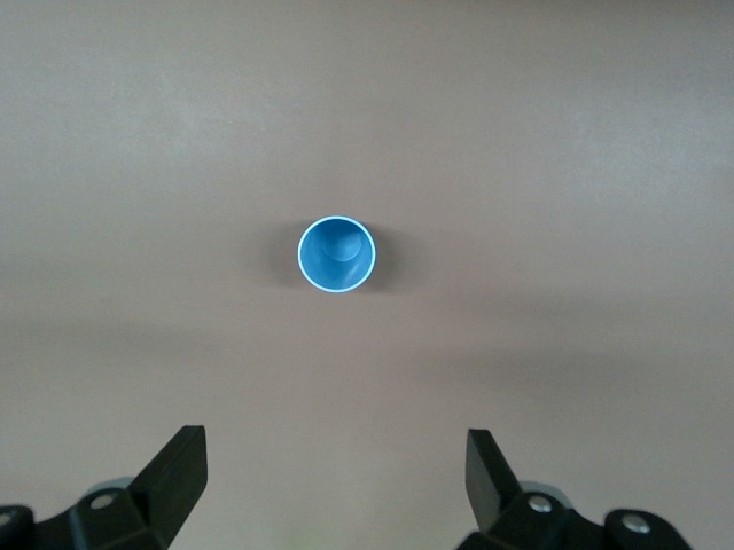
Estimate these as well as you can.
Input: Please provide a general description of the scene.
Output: A single blue cup with a paler rim stands open-side up on a plain, greyish-beige surface. Two dark gripper fingers extend into view from the lower corners, and soft shadows fall on either side of the cup.
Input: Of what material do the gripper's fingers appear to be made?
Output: They appear to be made of dark plastic or coated metal, with metallic fasteners.
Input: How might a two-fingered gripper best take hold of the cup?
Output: Grip it gently by opposite sides.
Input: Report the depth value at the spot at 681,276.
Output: 55.6 centimeters
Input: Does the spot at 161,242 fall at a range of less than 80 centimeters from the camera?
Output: yes
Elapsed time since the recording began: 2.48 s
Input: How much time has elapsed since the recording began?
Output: 2.48 s
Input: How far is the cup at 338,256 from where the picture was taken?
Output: 55.2 centimeters
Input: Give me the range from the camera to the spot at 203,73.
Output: 51.1 centimeters
